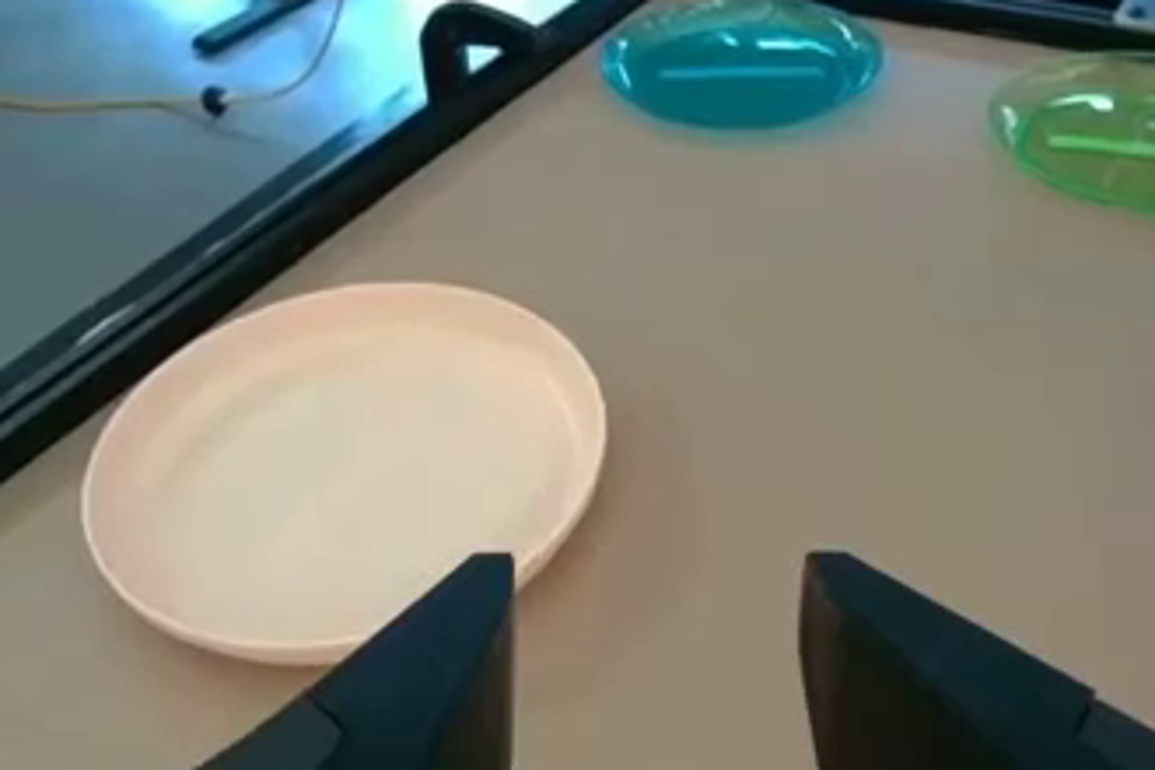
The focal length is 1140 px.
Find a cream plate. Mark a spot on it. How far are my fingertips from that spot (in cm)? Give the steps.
Where the fingertips would meet: pixel (655, 598), depth ≈ 11.0 cm
Cream plate: pixel (365, 439), depth ≈ 43.0 cm
Ahead = object depth − fingertip depth = 43.0 − 11.0 = 32.0 cm
Right of the fingertips ≈ -8.0 cm
Down from the fingertips ≈ -0.4 cm
Total distance = √(ahead² + right² + down²) = √(32.0² + (-8.0)² + (-0.4)²) = 33.0 cm
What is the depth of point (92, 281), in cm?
214.4
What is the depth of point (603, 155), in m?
0.579
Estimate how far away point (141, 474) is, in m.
0.416
